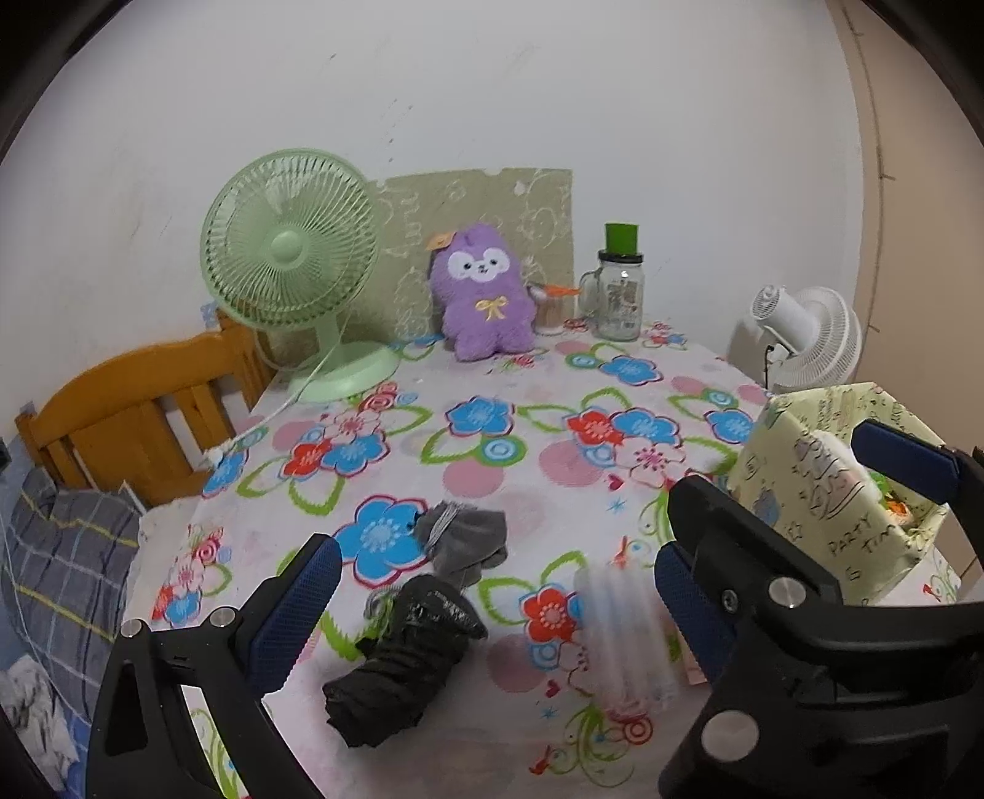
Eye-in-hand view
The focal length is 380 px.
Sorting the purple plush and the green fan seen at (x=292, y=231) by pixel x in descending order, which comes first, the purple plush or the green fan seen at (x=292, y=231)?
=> the purple plush
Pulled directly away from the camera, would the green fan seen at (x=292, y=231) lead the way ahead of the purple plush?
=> no
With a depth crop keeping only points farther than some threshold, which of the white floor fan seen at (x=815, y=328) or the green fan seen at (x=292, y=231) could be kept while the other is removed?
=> the white floor fan
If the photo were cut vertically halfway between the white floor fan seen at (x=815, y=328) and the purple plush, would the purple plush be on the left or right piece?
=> left
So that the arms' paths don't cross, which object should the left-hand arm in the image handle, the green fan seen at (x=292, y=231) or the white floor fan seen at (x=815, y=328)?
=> the green fan
